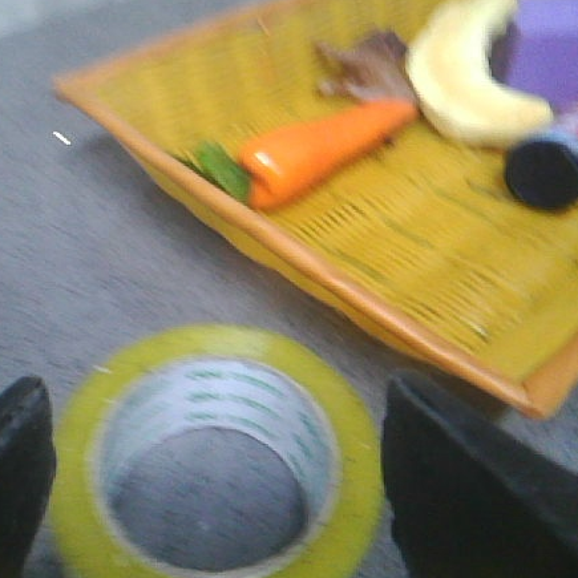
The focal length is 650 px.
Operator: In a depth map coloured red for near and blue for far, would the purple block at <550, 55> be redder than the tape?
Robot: No
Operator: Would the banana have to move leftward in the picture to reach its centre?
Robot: Yes
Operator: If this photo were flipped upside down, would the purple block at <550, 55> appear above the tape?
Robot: No
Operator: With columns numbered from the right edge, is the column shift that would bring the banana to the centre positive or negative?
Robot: Positive
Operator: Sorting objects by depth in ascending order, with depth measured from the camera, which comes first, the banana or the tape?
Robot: The tape
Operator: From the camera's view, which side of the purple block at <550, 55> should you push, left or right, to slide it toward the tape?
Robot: Right
